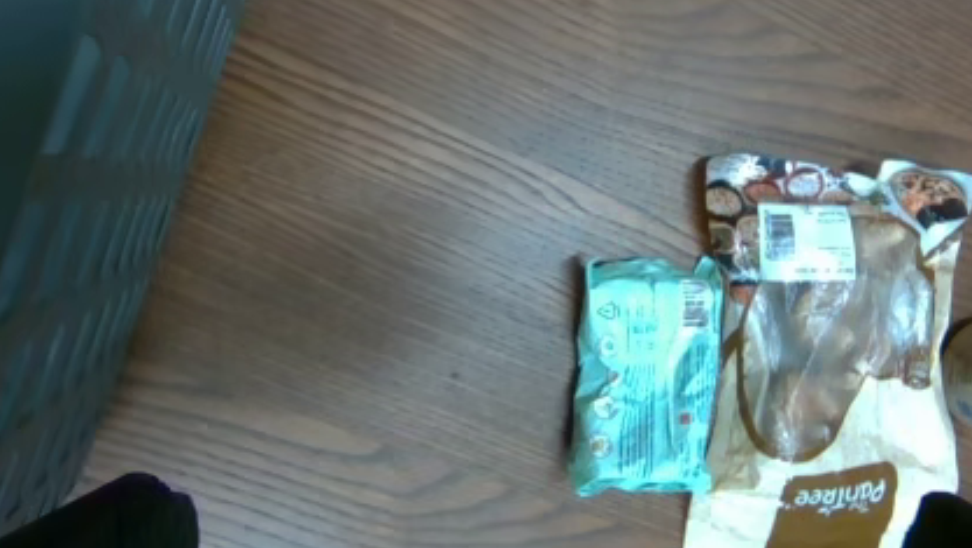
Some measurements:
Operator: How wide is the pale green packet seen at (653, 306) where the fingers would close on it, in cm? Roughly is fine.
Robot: That'd be about 7 centimeters.
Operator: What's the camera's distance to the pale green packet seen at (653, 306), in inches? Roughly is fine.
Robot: I'd estimate 15 inches.
